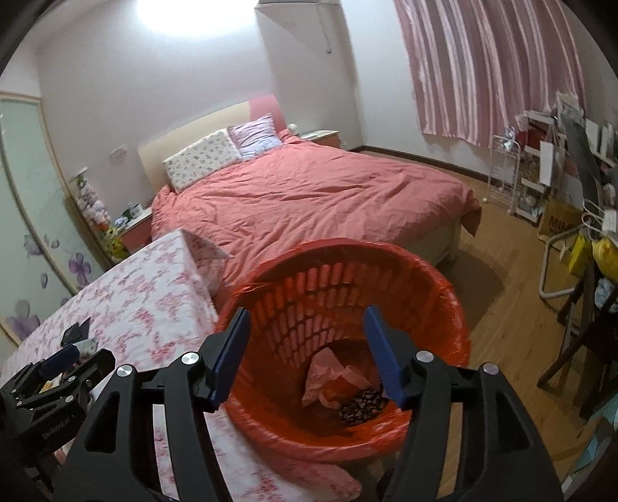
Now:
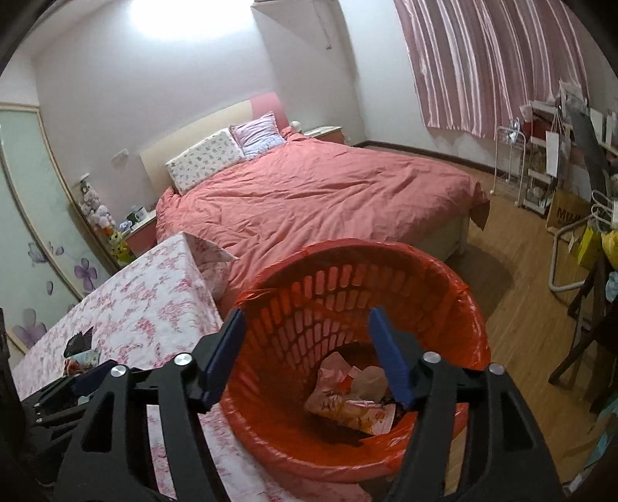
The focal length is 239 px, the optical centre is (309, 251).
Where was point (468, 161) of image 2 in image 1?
[462, 168]
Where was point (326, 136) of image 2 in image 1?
[323, 140]
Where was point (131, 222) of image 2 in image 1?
[127, 219]
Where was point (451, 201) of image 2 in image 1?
[442, 207]
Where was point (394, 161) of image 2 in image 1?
[389, 166]
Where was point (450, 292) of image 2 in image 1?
[434, 290]
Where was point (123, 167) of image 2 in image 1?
[121, 163]
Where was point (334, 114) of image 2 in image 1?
[331, 118]
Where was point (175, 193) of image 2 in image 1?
[171, 191]
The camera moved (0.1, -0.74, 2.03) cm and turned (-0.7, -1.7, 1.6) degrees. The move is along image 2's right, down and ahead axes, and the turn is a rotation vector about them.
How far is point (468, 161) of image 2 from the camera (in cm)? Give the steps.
Match in image 1: (462, 168)
Lens distortion: too large to triangulate
Estimated depth: about 184.4 cm
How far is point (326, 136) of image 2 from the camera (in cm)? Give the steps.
Match in image 1: (323, 140)
Lens distortion: too large to triangulate
Estimated depth: about 220.0 cm
